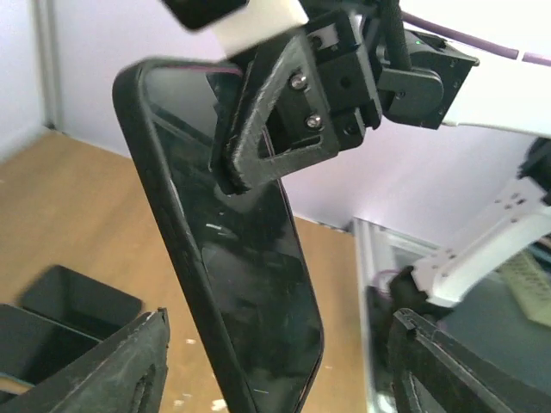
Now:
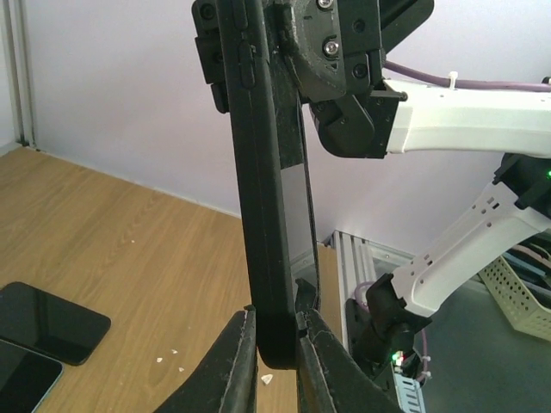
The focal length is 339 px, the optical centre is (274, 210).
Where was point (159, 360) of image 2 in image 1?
[189, 341]
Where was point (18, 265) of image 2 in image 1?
[55, 248]
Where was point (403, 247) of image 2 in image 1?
[420, 235]
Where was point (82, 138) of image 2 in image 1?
[106, 122]
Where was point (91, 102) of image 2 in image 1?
hidden
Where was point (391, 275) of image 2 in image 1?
[411, 267]
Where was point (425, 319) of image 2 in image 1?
[446, 309]
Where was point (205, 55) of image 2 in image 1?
moved
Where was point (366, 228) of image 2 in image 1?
[384, 216]
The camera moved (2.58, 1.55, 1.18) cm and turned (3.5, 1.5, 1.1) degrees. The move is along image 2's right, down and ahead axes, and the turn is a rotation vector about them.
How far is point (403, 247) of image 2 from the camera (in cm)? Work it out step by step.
Match in image 1: (420, 235)
Lens distortion: small
With the camera's turn undone = (420, 235) rotated by (-3.5, -1.5, -1.1) degrees = (411, 253)
Parallax in x = 411 − 403 = 8 px, too small to triangulate
Depth ≈ 82.6 cm
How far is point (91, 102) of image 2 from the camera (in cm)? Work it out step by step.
Match in image 1: hidden, so can't triangulate
Depth ≈ 68.9 cm
